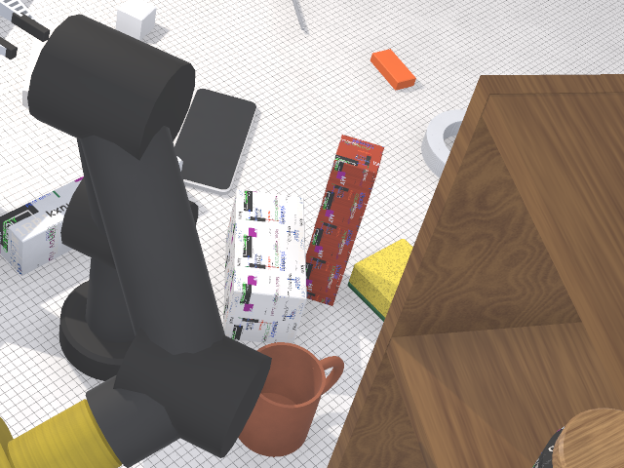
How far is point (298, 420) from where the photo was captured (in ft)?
3.373

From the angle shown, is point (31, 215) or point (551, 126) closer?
point (551, 126)

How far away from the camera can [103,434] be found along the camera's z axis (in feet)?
2.675

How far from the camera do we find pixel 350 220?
1.109 metres

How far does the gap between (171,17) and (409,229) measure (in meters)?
0.421

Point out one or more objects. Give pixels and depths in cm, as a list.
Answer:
- box [264,267]: 111.7 cm

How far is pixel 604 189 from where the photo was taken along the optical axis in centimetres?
65.3

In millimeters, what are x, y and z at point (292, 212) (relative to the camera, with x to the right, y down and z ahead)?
(-19, -22, 1174)

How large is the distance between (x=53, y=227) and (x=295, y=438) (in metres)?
0.309

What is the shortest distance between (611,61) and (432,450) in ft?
3.059

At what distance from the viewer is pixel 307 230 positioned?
1263 mm

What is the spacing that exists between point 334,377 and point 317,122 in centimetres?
39.5

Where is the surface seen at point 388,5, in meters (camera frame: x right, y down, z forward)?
(0.102, -0.304, 1.573)

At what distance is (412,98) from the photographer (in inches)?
57.07

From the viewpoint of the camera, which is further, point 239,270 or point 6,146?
point 6,146

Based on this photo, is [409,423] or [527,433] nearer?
[527,433]

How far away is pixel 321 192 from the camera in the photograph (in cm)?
130.7

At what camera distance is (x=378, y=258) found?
1209 mm
